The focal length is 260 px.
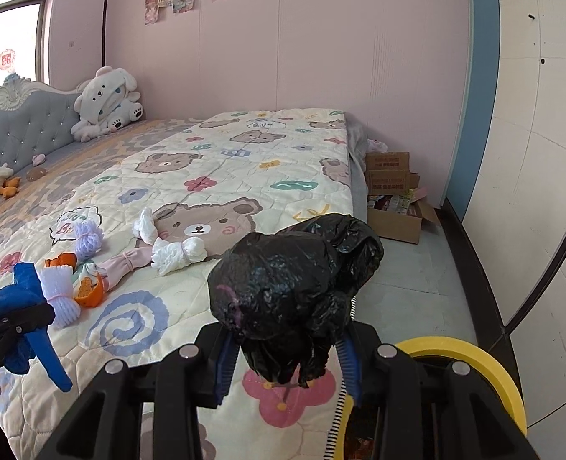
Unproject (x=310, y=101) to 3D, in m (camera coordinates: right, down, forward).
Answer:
(0.171, -0.824, 1.494)

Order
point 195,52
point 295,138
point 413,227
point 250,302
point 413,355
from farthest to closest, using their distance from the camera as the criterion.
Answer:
point 195,52
point 413,227
point 295,138
point 413,355
point 250,302

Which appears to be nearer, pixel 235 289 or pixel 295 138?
pixel 235 289

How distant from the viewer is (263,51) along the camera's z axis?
1.38 m

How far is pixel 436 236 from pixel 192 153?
1455 millimetres

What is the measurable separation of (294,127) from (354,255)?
47.93 inches

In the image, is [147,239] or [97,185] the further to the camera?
[97,185]

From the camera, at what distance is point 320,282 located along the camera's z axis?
8.2 cm

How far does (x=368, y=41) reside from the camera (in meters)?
1.16

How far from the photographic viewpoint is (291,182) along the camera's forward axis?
599mm

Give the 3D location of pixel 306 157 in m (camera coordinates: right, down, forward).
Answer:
(0.070, -0.221, 0.758)

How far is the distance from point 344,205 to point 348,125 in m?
0.99

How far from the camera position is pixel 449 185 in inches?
56.59

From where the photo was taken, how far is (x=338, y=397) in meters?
0.21

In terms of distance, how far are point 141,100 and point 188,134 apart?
118.9 cm

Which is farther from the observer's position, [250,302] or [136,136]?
[136,136]

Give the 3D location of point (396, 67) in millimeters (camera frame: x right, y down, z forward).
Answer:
(668, -977, 1205)

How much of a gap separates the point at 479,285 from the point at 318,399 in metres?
1.09

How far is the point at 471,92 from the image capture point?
1.04 metres

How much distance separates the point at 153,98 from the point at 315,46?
1367 millimetres

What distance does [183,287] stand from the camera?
0.31m

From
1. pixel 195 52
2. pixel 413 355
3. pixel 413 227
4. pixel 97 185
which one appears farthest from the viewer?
pixel 195 52

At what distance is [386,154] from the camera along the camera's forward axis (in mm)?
1288
